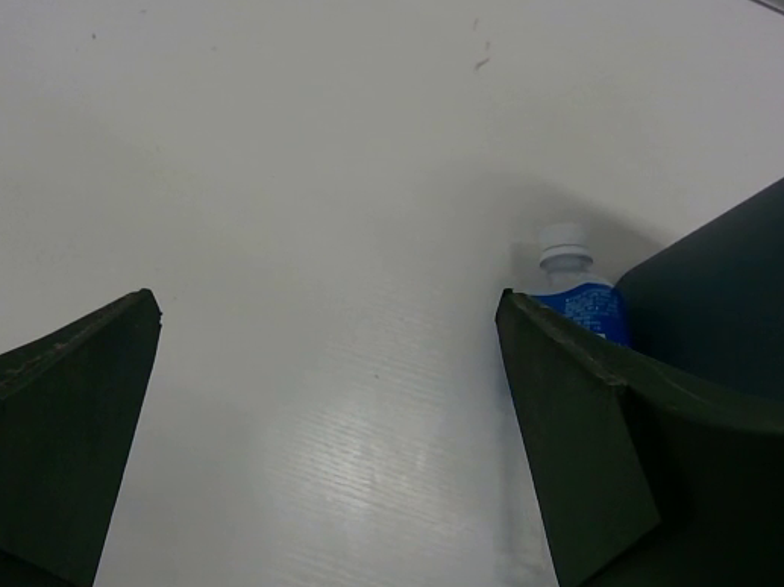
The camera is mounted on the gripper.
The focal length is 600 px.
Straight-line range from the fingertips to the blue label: 23.8cm.
